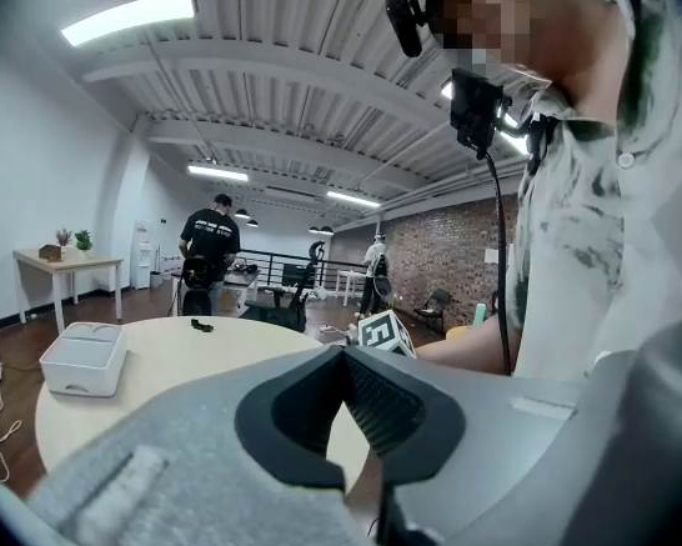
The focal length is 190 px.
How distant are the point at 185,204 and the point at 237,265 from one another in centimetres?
337.2

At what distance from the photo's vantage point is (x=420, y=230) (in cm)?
389.3

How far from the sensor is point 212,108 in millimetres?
1766

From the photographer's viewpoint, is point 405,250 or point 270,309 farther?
point 405,250

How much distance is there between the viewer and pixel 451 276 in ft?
10.011

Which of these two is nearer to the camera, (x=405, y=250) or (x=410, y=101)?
(x=410, y=101)

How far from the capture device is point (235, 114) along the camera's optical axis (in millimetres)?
1965

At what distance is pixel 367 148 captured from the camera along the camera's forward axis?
8.899 feet

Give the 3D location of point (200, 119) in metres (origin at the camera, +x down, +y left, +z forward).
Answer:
(-2.375, 2.218, 1.973)

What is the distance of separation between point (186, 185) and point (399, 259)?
5.775 m

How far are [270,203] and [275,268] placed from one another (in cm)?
172.9

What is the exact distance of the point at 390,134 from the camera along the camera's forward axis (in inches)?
88.48

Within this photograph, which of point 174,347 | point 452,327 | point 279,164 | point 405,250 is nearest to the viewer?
point 174,347

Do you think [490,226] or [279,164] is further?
[279,164]

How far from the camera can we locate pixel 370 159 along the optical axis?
3.009 meters

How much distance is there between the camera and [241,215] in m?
4.393

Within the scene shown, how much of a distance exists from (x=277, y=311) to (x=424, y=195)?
344.8 cm

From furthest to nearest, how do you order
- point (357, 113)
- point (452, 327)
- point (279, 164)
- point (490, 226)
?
1. point (279, 164)
2. point (452, 327)
3. point (490, 226)
4. point (357, 113)

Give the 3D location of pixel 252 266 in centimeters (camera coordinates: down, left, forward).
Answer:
(-7.9, 128.1, 259.2)

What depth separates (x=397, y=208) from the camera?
4695 millimetres

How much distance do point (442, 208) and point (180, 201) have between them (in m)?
6.013

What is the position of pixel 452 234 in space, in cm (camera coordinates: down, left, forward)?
(-67.1, -201.4, 306.4)

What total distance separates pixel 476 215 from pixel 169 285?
5.907m
